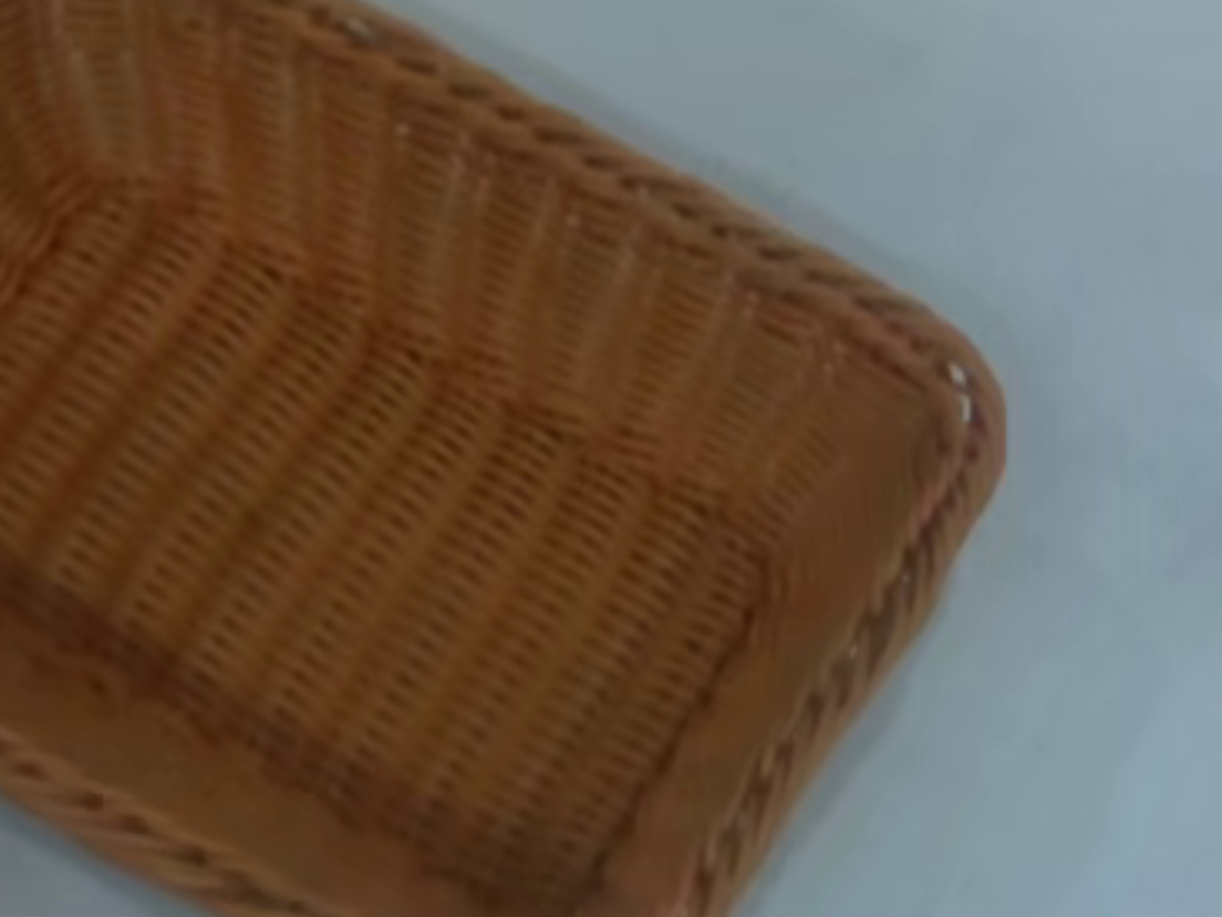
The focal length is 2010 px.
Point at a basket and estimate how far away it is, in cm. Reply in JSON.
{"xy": [310, 466], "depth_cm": 56.2}
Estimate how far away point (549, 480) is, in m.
0.560
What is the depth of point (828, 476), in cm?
52.1
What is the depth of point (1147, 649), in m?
0.553
